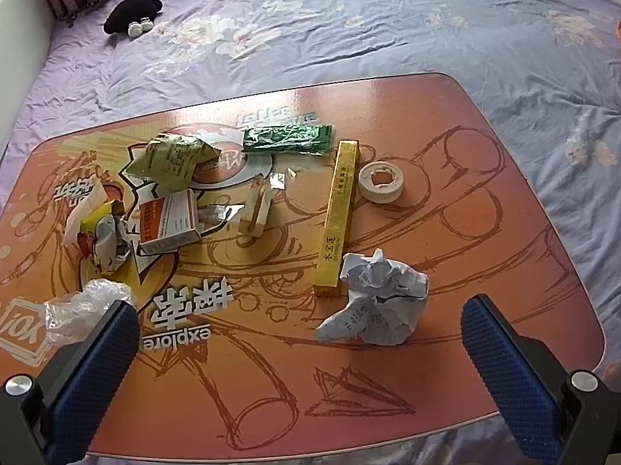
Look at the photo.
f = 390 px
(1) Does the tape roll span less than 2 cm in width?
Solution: no
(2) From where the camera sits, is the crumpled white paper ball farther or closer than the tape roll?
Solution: closer
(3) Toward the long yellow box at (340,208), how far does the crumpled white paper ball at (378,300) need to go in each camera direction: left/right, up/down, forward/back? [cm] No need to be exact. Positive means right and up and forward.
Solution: (-2, 5, 8)
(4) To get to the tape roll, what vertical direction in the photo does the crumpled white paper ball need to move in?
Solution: up
